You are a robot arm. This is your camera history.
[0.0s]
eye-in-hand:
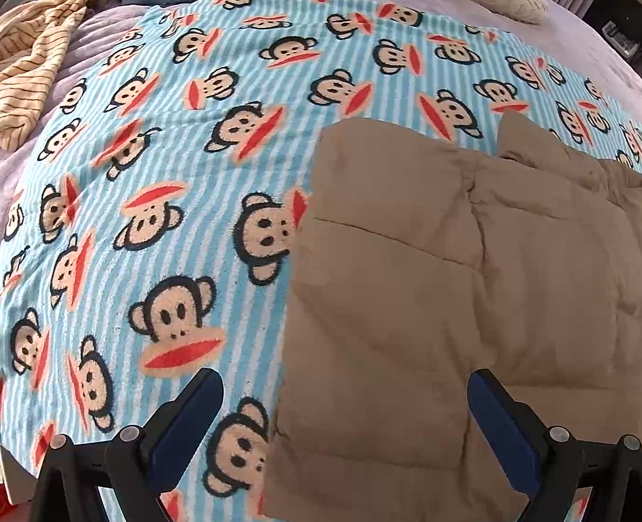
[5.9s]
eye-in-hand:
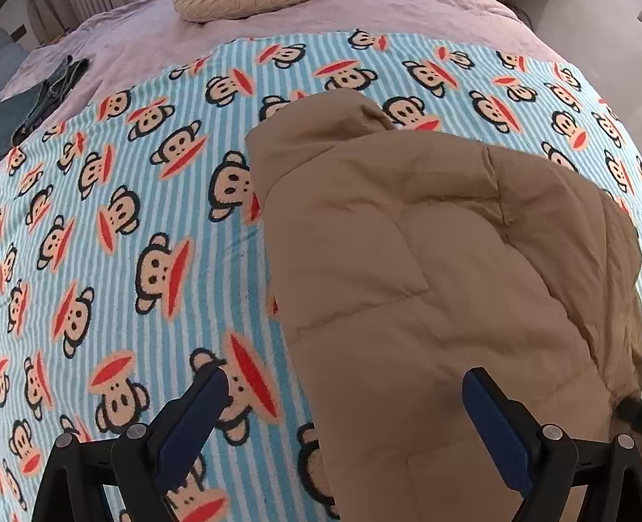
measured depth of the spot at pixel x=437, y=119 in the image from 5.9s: 11.8 inches.
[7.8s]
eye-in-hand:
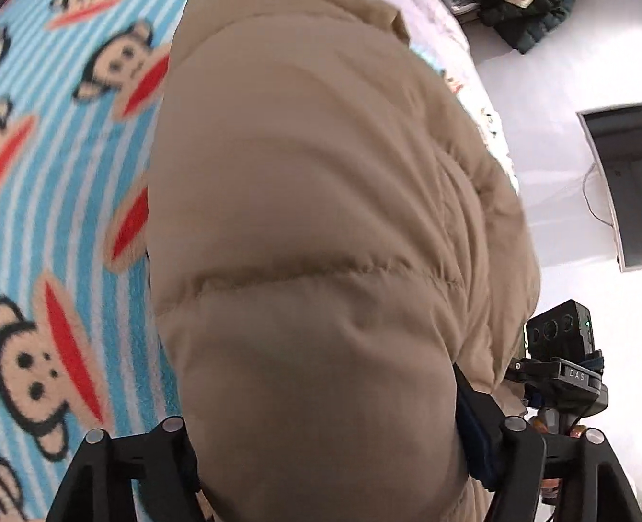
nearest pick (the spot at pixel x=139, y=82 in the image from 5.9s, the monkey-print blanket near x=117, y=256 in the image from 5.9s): The monkey-print blanket near x=117, y=256 in the image from 5.9s.
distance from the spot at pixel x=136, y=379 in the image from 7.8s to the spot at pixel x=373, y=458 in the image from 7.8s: 5.0 inches.
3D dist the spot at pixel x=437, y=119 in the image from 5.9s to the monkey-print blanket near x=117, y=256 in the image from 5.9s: 14.8 inches.
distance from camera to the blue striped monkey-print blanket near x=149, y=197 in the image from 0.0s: 9.7 inches.
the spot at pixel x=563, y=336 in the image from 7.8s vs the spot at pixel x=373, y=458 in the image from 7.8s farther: The spot at pixel x=563, y=336 in the image from 7.8s.
